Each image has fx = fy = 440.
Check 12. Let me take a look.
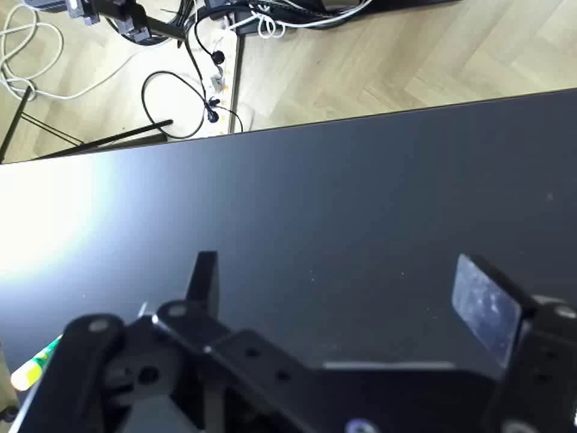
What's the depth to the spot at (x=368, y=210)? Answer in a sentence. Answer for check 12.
From the look of it, the spot at (x=368, y=210) is 0.582m from the camera.
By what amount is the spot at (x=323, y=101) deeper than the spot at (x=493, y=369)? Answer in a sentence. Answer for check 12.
How much farther the spot at (x=323, y=101) is than the spot at (x=493, y=369) from the camera: 0.667m.
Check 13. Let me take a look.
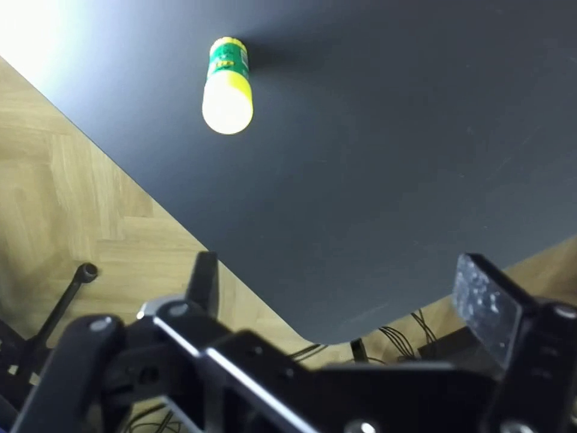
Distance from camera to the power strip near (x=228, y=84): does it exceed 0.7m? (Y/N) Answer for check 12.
Y
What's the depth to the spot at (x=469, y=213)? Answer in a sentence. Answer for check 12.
The image puts the spot at (x=469, y=213) at a depth of 0.565m.
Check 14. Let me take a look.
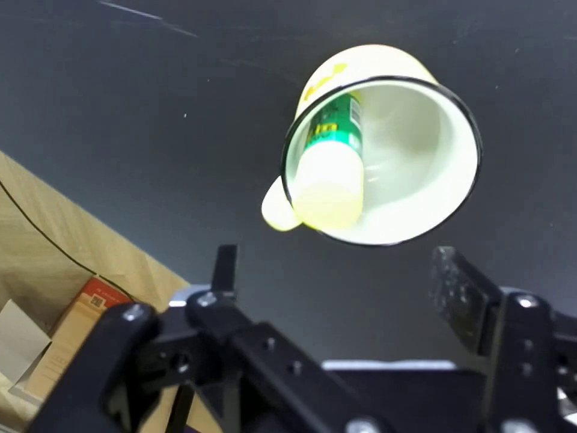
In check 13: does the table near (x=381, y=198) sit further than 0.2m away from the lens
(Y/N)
Y
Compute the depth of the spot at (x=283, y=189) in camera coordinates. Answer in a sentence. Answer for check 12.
The camera sees the spot at (x=283, y=189) at a depth of 0.592m.
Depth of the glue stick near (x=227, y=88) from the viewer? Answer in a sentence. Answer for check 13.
The camera sees the glue stick near (x=227, y=88) at a depth of 0.261m.
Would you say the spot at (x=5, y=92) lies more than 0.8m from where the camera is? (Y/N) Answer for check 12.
Y
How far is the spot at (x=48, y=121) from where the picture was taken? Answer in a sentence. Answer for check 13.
Looking through the camera, the spot at (x=48, y=121) is about 1.122m away.
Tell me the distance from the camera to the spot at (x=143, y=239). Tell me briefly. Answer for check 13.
From the lens, the spot at (x=143, y=239) is about 1.381m away.
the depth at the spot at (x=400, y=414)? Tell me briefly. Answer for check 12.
The spot at (x=400, y=414) lies at roughly 0.084m from the camera.
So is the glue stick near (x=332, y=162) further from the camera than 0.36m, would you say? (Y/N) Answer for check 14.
N
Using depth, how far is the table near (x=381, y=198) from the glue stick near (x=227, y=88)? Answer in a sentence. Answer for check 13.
In the real scene, the table near (x=381, y=198) and the glue stick near (x=227, y=88) are separated by 0.246m, point to point.
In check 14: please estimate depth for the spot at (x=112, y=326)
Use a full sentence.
The distance from the camera to the spot at (x=112, y=326) comes out to 0.103m.
